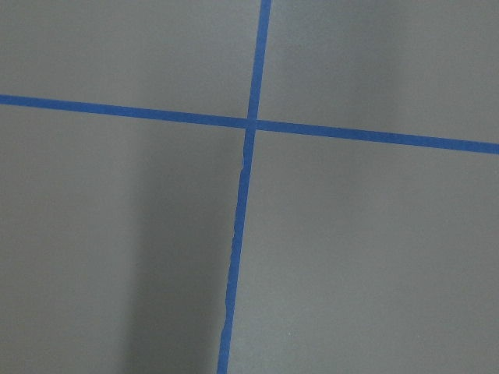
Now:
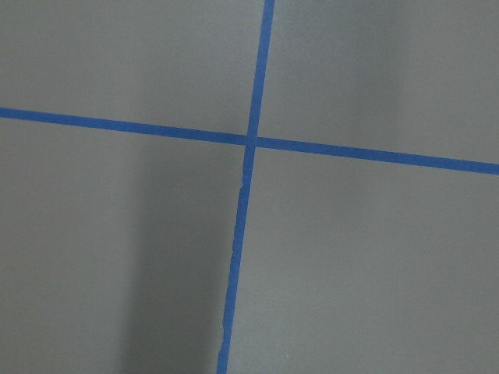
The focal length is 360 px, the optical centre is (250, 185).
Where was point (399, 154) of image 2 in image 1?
[397, 135]
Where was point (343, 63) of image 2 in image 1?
[340, 47]
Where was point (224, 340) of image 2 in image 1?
[226, 322]
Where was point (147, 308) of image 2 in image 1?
[150, 291]
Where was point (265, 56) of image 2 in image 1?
[264, 41]
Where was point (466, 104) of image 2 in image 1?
[462, 85]
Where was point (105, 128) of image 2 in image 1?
[108, 114]
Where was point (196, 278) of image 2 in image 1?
[198, 260]
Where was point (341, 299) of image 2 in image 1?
[342, 279]
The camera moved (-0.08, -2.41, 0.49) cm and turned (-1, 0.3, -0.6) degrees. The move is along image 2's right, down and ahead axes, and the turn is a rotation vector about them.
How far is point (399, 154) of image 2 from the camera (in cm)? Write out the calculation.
In image 1: (397, 135)
Lens distortion: small
Without the rotation = (397, 135) rotated by (1, -0.3, 0.6) degrees = (396, 130)
Disparity in y = 130 - 154 = -24 px
Pixels from centre = 130 - 185 = -55 px
Depth = (focal length * move down - pixels from centre * move ahead) / disparity = (360 * (-2.41) - (-55) * 0.49) / (-24) = (-867.6 - (-26.95)) / (-24) = -840.65 / (-24) = 35.0 cm
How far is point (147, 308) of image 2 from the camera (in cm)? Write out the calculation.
In image 1: (150, 291)
Lens distortion: small
Without the rotation = (150, 291) rotated by (1, -0.3, 0.6) degrees = (147, 283)
Disparity in y = 283 - 308 = -25 px
Pixels from centre = 283 - 185 = 98 px
Depth = (focal length * move down - pixels from centre * move ahead) / disparity = (360 * (-2.41) - 98 * 0.49) / (-25) = (-867.6 - 48.02) / (-25) = -915.62 / (-25) = 36.6 cm
